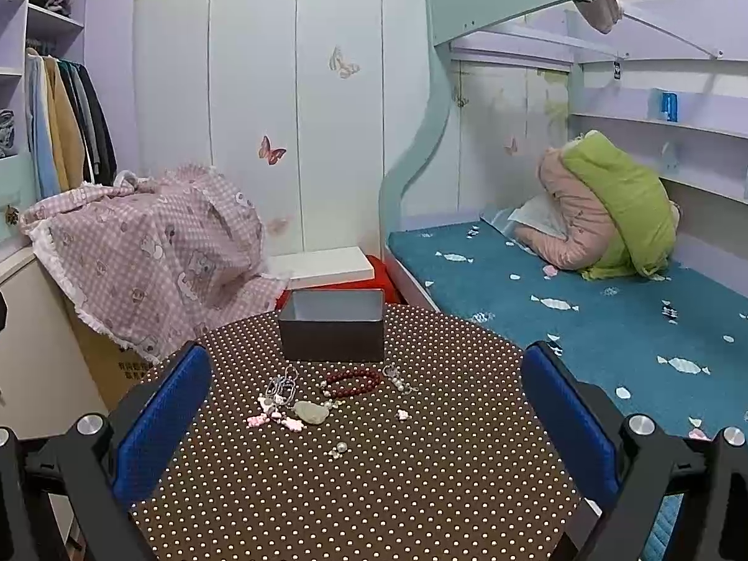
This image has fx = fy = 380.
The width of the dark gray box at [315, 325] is 5.6 inches.
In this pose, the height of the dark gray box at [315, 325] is 2.7 inches.
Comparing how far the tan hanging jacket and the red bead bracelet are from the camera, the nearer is the red bead bracelet.
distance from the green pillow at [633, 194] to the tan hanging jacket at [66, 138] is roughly 82.4 inches
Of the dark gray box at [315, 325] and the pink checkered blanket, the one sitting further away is the pink checkered blanket.
